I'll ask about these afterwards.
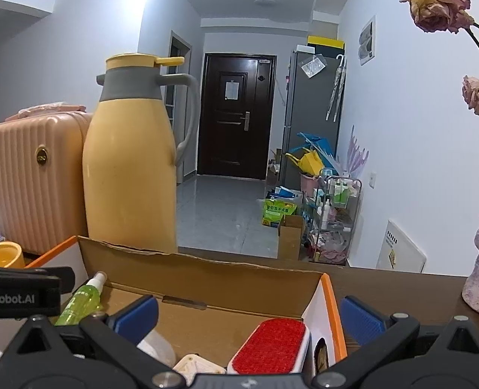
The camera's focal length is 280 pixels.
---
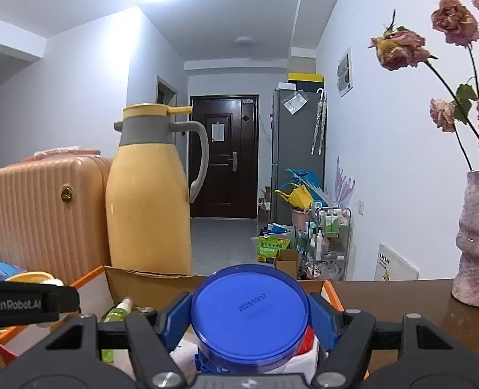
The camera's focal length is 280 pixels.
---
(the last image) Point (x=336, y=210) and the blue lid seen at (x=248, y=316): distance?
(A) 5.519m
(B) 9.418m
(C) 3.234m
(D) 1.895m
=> D
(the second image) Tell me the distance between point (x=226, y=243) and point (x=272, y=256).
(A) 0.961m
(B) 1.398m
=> A
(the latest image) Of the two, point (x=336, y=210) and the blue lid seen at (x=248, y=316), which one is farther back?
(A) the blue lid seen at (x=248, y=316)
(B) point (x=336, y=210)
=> B
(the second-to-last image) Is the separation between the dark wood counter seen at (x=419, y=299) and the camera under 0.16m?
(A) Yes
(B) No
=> B
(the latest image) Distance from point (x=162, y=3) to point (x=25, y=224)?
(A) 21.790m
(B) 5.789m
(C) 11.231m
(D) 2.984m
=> D
